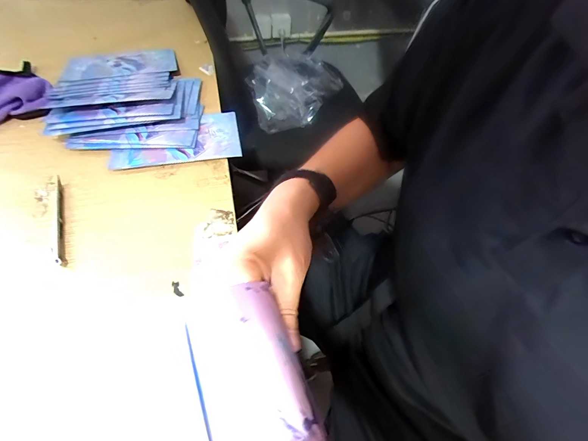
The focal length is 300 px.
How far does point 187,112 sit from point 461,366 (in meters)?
0.535

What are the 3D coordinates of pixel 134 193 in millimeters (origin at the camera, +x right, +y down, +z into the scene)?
(-231, -39, 439)

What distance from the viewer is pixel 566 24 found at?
0.594 ft

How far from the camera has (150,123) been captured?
0.493m

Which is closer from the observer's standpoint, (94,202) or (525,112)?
(525,112)

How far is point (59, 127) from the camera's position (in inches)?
18.50

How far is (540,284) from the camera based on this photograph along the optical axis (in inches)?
8.28

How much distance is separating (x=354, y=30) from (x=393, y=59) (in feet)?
1.094

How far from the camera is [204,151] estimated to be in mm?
483

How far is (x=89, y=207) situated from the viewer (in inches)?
16.67

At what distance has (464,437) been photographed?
369 millimetres

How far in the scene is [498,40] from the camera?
0.722 ft

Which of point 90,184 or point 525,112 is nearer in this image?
point 525,112

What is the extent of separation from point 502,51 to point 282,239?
0.696 ft

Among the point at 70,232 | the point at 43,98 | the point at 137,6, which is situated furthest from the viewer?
the point at 137,6

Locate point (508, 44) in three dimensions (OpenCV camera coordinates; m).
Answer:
(0.152, -0.124, 0.215)

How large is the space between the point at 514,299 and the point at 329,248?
0.521ft

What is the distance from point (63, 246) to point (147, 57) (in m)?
0.436

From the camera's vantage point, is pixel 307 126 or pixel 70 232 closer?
pixel 70 232

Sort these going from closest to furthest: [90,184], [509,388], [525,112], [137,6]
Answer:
[525,112] < [509,388] < [90,184] < [137,6]

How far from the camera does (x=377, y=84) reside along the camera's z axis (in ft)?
5.660

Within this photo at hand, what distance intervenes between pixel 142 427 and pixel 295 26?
1.648 m

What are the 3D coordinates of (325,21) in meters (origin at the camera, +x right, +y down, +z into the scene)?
(0.106, -0.660, 1.007)
